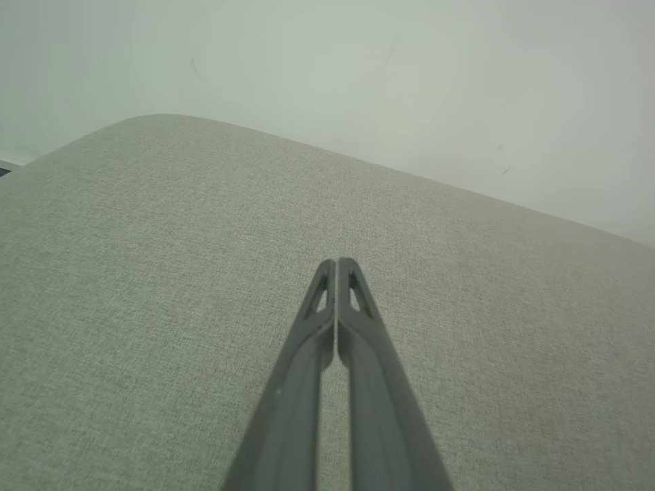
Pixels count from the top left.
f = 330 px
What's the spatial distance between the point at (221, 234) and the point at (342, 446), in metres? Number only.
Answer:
0.171
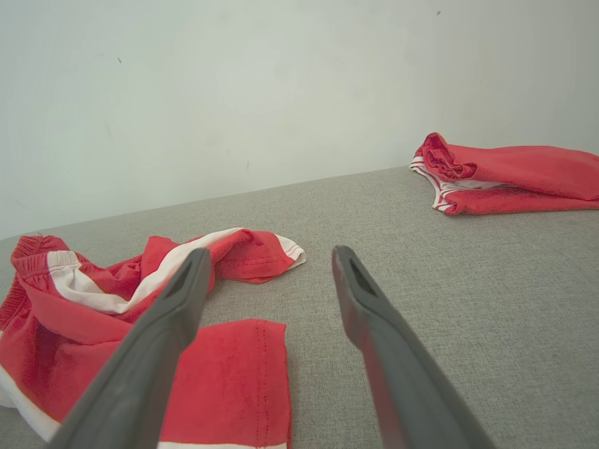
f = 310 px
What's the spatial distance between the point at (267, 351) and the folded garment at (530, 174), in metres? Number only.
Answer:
0.313
